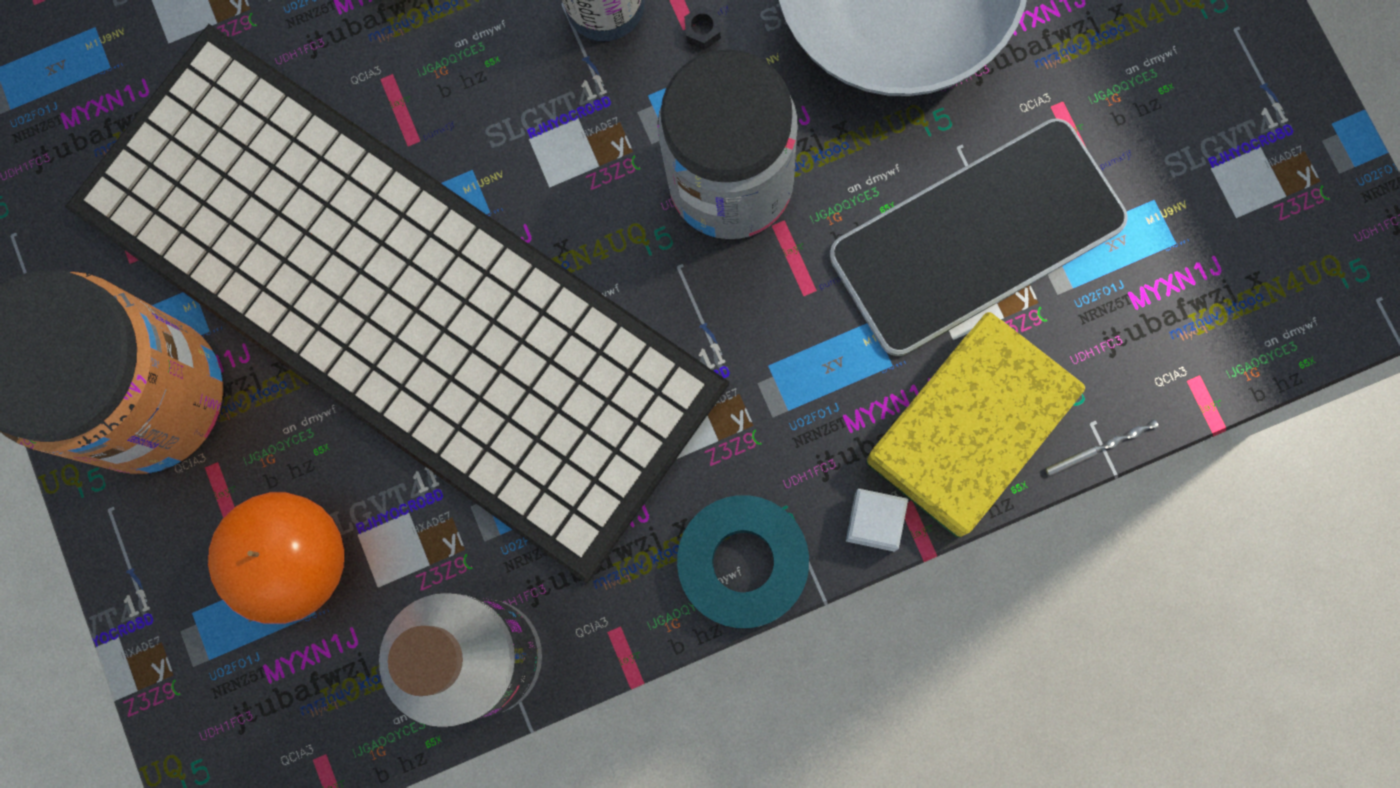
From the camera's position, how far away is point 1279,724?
4.677ft

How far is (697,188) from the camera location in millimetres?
723

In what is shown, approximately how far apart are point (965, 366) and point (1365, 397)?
2.925 feet

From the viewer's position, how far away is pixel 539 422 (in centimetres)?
77.8

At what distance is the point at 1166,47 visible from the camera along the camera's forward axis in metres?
0.815

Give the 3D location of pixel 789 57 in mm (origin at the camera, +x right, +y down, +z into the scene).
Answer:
(50, -188, 823)

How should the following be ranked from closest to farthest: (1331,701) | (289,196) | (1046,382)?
(1046,382), (289,196), (1331,701)

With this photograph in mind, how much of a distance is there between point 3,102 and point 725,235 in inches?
16.56

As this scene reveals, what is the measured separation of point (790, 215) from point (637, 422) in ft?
0.470

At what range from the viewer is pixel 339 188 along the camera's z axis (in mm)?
807

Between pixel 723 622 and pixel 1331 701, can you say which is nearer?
pixel 723 622

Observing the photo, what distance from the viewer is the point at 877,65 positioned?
2.671ft

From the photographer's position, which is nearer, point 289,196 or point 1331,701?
point 289,196

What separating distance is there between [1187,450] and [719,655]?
1.674 ft

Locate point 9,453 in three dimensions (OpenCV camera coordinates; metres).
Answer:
(-0.714, 0.062, 1.524)

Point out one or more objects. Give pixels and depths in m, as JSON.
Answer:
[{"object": "nut", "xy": [698, 17], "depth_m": 0.824}, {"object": "keyboard", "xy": [400, 301], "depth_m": 0.795}]

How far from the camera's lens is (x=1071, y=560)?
4.789ft

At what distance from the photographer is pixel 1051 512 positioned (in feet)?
4.817
